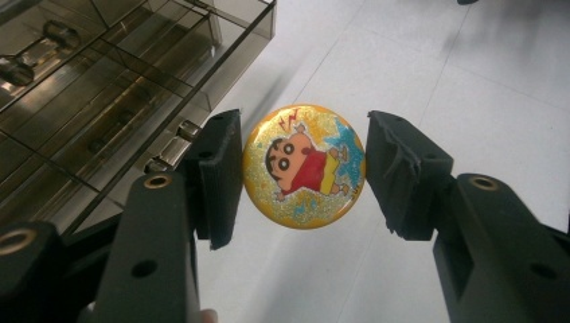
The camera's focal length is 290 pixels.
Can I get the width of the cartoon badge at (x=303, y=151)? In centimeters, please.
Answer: Around 4 centimeters, I'd say.
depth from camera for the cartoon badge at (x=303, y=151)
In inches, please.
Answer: I'd say 4 inches.
